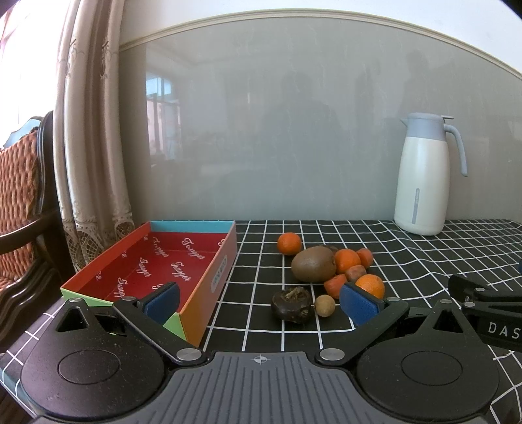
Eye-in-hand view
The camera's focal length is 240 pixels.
Input: Give me the signed offset of the small tan longan from the camera along each of the axes x right, y down, z forward, in inches.
Output: (2.7, 3.4, 9.9)
Input: xyz of the brown kiwi relative to the camera, in inches, axes x right, y down, z forward.
Output: (2.6, 2.1, 11.9)
